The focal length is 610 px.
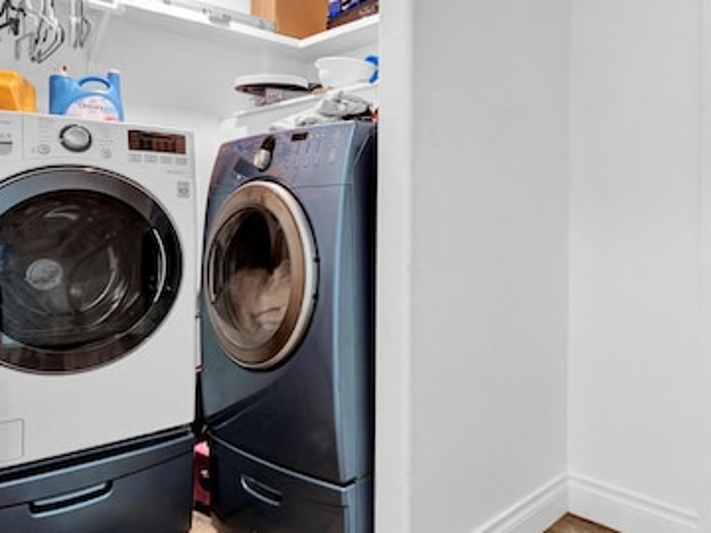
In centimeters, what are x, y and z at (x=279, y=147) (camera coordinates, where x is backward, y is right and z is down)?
(-167, -20, -33)

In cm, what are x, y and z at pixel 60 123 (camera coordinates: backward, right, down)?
(-167, -74, -38)

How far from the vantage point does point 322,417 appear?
5.07 ft

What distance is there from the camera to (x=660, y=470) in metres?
1.76

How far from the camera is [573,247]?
1.95 meters

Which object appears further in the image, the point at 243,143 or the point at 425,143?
the point at 243,143

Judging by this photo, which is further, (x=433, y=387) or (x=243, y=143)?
(x=243, y=143)

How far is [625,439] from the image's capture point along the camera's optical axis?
6.07ft

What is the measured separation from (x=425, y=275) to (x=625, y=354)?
2.67ft

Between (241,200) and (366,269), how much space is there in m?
0.44

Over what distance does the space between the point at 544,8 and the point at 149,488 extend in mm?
1826

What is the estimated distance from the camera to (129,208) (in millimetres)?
1784

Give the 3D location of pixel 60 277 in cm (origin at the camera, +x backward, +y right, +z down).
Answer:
(-176, -76, 2)

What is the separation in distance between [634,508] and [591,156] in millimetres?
1097

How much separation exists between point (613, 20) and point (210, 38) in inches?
71.8

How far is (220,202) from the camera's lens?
1.88m

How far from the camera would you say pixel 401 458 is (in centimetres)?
147

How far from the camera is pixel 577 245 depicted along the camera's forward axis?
1.94 meters

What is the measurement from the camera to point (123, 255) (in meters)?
1.82

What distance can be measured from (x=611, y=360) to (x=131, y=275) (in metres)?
1.46

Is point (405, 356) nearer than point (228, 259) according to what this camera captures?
Yes
